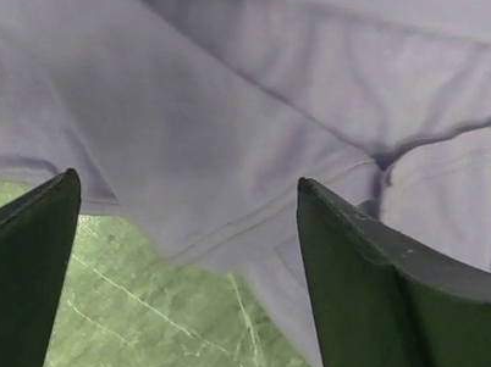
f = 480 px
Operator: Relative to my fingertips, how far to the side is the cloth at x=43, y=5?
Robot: left: 6 cm
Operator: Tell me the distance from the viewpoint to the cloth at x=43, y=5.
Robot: ~20 cm
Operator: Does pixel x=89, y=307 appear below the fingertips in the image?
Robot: yes
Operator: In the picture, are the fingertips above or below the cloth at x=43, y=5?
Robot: below
